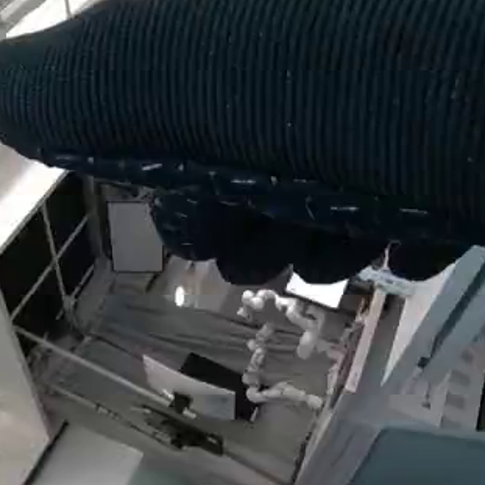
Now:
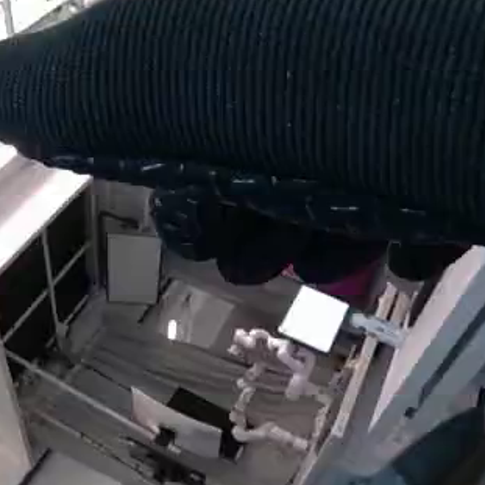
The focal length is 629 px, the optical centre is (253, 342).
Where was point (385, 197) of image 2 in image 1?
on the gripper
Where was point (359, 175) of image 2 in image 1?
on the gripper
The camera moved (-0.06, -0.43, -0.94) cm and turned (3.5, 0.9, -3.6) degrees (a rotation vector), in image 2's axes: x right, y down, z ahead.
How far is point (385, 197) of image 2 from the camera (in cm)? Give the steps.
Same point in image 1: it moves with the camera, so can't triangulate
Depth ≈ 6.9 cm
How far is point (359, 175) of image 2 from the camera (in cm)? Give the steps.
Same point in image 1: it moves with the camera, so can't triangulate
Depth ≈ 6.9 cm
